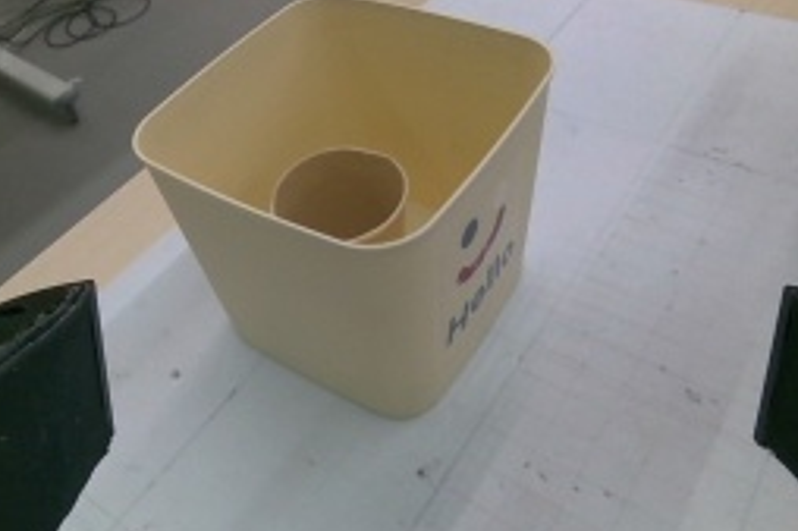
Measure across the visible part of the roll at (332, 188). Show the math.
Physical size ≈ 6.8 cm
Edge pixels: (285, 177), (404, 206)
Size in the image = √((404 - 285)² + (206 - 177)²) = 122 px
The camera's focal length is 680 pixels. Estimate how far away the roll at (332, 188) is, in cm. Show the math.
Distance = focal length · physical size / size in the image = 680 · 6.8 / 122 = 37.9 cm
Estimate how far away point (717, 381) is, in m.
0.356
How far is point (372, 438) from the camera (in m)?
0.358
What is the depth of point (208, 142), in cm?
35.4
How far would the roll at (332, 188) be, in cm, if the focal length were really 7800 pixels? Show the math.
Distance = focal length · physical size / size in the image = 7800 · 6.8 / 122 = 434.8 cm
